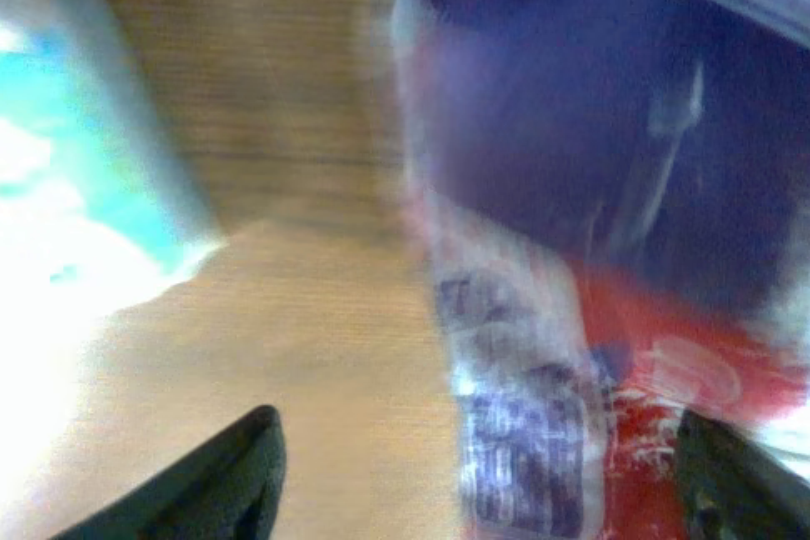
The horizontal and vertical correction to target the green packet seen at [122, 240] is 9.3 cm left and 1.2 cm up.
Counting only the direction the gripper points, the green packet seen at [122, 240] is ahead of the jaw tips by 5.6 cm.
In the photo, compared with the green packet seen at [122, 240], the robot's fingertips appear lower.
